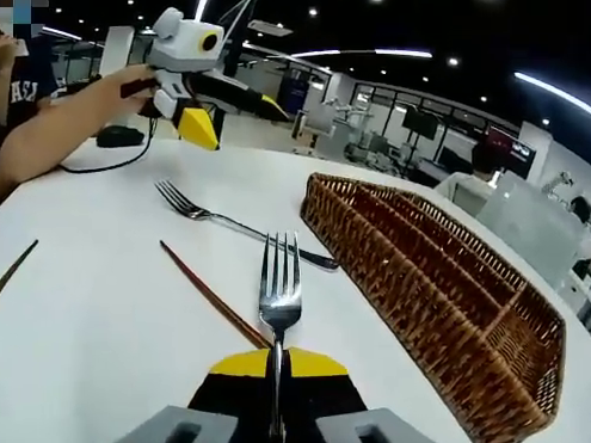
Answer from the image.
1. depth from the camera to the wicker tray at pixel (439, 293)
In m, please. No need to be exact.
It's 0.15 m away.
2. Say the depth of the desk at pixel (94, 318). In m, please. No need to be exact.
Its depth is about 0.11 m.
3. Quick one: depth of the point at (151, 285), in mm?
The depth is 147 mm.
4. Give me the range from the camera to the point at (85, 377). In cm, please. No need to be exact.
It's 7 cm away.
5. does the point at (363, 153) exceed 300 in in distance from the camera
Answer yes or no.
No
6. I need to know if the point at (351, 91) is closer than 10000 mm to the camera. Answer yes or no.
Yes
